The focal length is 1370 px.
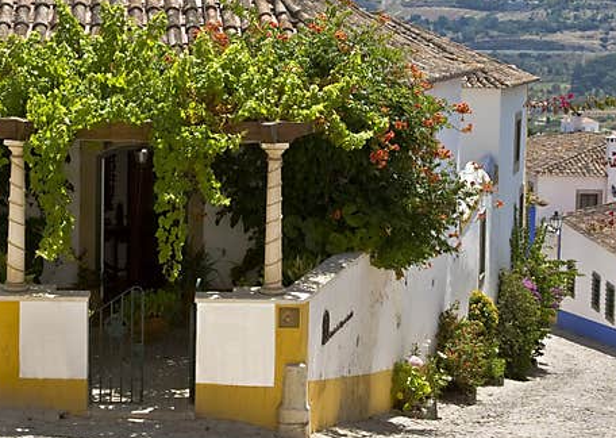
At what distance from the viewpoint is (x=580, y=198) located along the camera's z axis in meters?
52.0

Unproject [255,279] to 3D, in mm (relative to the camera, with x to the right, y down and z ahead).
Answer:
(-539, 621, 14185)

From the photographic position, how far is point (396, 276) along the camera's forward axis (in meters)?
14.3

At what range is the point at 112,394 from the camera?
486 inches

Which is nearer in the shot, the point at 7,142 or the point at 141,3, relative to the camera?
the point at 7,142

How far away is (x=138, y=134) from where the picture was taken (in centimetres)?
1159

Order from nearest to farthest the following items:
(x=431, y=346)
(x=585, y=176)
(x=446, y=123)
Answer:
(x=446, y=123) < (x=431, y=346) < (x=585, y=176)

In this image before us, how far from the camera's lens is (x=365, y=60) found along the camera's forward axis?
13.7 m

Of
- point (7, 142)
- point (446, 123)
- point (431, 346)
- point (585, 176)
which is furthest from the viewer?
point (585, 176)

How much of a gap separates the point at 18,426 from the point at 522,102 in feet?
67.9

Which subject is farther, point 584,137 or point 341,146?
point 584,137

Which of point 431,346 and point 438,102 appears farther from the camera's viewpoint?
point 431,346

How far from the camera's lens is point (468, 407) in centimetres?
1699

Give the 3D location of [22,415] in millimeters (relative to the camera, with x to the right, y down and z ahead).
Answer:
(-2363, 1625, 11308)

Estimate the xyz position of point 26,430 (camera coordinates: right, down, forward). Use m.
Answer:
(-2.22, 1.67, 10.81)

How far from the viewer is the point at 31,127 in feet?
37.5

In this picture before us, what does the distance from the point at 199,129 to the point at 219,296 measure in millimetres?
1403

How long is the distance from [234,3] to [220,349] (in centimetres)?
409

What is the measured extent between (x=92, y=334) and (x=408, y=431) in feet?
11.2

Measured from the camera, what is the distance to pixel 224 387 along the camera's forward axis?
11.4m

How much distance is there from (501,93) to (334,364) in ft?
48.2

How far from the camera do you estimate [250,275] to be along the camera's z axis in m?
14.3

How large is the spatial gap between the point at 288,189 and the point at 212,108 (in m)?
1.73
